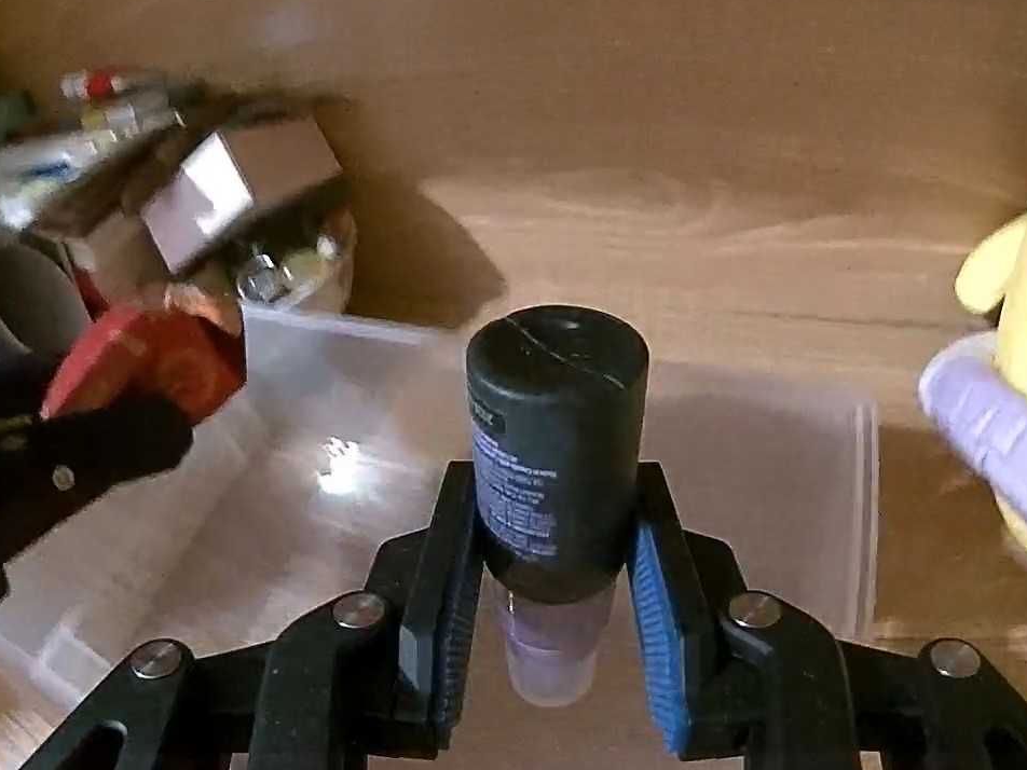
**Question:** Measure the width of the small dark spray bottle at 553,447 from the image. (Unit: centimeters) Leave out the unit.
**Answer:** 2.4

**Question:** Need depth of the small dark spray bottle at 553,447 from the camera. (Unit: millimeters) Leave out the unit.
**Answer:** 87

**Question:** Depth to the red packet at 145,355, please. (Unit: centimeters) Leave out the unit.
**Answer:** 14.3

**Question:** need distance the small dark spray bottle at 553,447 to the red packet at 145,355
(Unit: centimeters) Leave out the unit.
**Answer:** 11.5

